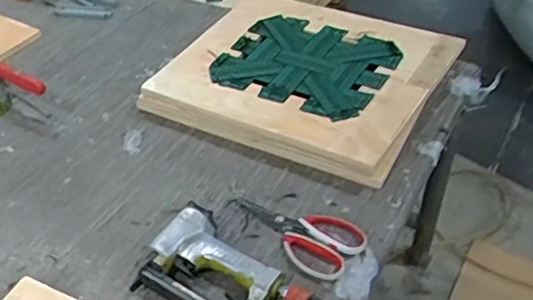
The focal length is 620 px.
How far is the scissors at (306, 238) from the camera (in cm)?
84.6
